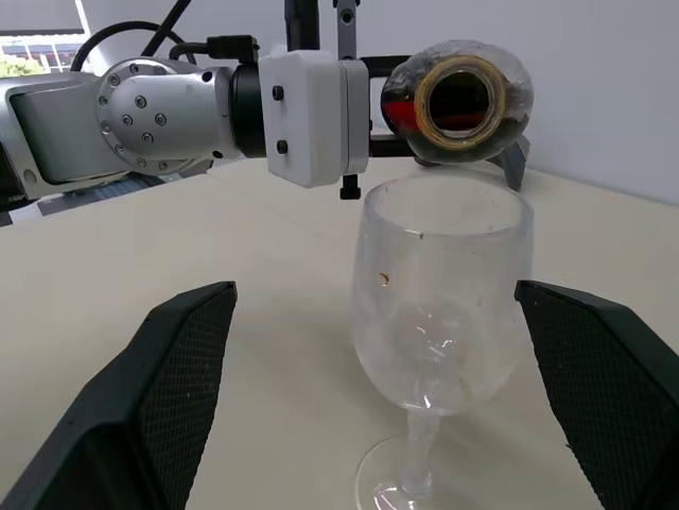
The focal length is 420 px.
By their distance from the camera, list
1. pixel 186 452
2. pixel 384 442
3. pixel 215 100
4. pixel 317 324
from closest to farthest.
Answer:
pixel 186 452, pixel 215 100, pixel 384 442, pixel 317 324

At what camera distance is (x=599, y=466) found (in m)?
0.072

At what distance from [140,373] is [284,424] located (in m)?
0.235

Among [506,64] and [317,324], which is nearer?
[506,64]

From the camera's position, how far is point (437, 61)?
153 mm

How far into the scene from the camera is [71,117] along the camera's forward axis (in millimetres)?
207

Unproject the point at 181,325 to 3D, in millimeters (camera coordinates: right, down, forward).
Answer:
(-27, 12, 72)

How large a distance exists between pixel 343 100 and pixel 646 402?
5.14 inches

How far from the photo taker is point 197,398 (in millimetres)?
76

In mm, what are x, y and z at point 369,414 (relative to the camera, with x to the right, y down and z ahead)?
(22, 107, 279)

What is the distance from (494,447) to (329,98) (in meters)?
0.224

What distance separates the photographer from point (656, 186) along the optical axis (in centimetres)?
51.9

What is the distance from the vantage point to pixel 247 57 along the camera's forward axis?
21.0cm

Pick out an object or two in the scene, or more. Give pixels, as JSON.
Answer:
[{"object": "wine glass", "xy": [440, 308]}]

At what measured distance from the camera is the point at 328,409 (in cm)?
28.5

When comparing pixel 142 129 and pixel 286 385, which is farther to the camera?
pixel 286 385

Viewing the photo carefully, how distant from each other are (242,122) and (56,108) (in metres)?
0.092

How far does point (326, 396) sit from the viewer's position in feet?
0.965
